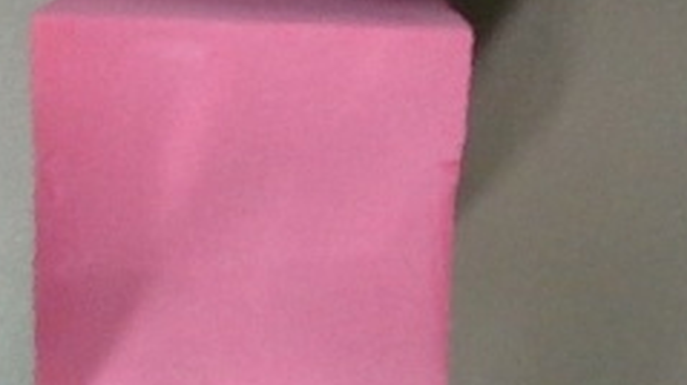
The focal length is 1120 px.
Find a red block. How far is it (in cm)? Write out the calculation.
Location: (248, 202)
Edges: (36, 195), (456, 202)
Size in pixels = sqrt((456 - 36)^2 + (202 - 195)^2) = 420 px
Actual size ≈ 5.8 cm
Distance from the camera = focal length * actual size / size in pixels = 1120 * 5.8 / 420 = 15.5 cm
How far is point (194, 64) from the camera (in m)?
0.148
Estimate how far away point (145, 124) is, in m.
0.150
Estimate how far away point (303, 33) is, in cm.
14.8
